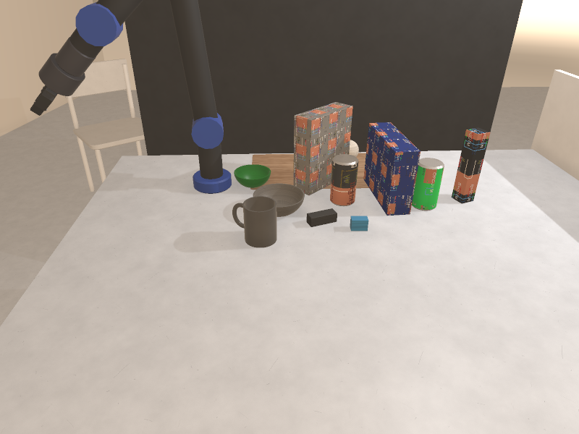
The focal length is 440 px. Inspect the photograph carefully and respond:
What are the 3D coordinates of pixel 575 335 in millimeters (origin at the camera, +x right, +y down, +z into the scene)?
(488, 202, 744)

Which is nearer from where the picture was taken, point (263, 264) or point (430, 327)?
point (430, 327)

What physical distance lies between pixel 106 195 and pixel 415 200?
0.819m

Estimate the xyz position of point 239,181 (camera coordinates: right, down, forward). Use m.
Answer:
(-0.139, -0.099, 1.199)

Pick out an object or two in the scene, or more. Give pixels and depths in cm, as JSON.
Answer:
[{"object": "box", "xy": [391, 168], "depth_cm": 104.1}, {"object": "block", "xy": [359, 223], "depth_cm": 101.8}, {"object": "can", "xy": [344, 179], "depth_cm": 109.1}]

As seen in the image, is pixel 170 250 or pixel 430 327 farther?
pixel 170 250

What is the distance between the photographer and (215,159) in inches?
45.92

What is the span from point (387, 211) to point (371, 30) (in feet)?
2.730

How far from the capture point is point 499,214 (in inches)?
43.41

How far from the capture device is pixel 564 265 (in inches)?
36.07

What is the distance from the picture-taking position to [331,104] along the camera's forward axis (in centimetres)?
119.9

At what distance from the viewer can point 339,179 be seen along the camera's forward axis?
3.589 feet

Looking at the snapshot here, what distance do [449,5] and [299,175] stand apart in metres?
0.923

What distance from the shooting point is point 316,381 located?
659 millimetres

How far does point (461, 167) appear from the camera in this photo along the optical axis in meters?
1.124

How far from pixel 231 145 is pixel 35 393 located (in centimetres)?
126.9

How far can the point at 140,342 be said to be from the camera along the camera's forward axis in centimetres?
72.4

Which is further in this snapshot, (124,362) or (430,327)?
(430,327)
